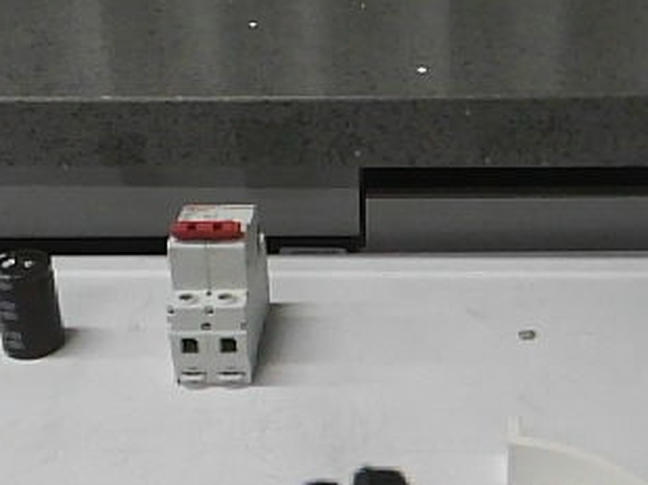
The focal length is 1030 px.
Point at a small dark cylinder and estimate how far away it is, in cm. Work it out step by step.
Position in the image: (21, 279)
Edge pixels: (15, 252), (37, 357)
Size in the image = √((37 − 15)² + (357 − 252)²) = 107 px
True size ≈ 5.2 cm
Depth = focal length × true size / size in the image = 1030 × 5.2 / 107 = 50.1 cm
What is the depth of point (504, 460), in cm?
41.9
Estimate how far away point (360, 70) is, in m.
0.579
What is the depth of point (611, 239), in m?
0.581
